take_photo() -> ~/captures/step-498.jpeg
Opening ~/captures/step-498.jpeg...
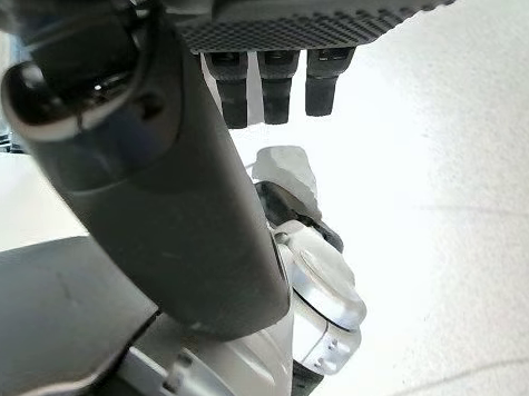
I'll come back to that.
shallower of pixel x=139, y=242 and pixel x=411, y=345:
Pixel x=139, y=242.
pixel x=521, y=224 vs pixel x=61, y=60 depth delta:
54.2 centimeters.
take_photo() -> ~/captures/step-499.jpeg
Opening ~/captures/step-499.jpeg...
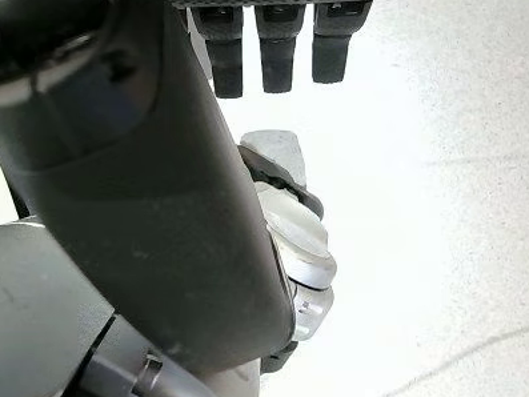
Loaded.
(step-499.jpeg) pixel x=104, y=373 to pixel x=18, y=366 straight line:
1.7 centimeters.
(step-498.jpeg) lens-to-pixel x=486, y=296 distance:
59.7 centimeters.
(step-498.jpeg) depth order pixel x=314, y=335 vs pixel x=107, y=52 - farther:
Pixel x=314, y=335.
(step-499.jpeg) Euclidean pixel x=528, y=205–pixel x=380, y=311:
27.3 centimeters.
